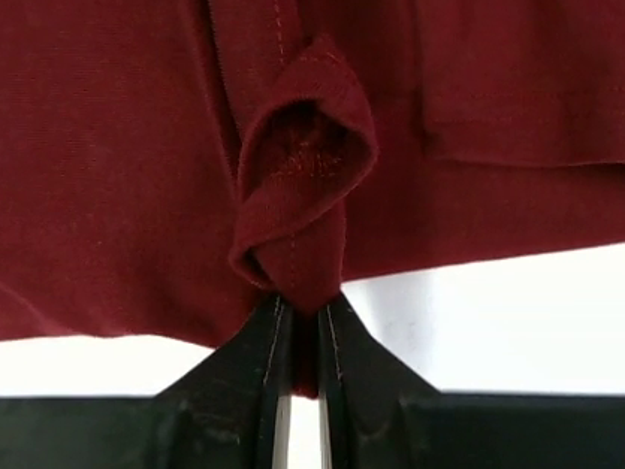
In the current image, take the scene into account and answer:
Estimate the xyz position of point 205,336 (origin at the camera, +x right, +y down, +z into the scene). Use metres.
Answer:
(-0.033, 0.031, 0.183)

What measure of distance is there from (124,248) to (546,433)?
0.159m

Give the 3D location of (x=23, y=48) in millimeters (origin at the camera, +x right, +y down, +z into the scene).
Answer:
(-88, -56, 174)

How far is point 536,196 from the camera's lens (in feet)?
0.617

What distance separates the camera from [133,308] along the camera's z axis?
180 millimetres

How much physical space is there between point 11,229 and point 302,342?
0.340ft

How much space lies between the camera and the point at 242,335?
10.5cm

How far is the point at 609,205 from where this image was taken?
0.190 metres

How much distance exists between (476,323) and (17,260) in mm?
160

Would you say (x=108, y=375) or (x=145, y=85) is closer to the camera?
(x=145, y=85)

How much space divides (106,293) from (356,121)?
0.322ft

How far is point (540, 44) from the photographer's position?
175 mm

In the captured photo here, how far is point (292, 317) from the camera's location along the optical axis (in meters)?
0.127

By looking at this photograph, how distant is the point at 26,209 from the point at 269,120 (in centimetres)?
9.0

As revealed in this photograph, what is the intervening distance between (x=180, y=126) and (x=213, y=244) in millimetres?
37

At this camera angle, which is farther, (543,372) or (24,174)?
(543,372)

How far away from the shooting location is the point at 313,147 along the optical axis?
0.431 ft

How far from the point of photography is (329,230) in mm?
133

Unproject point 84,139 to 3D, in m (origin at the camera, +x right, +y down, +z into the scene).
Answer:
(-0.068, -0.028, 0.174)

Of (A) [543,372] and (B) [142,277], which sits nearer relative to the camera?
(B) [142,277]

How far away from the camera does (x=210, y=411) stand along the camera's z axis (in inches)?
2.76
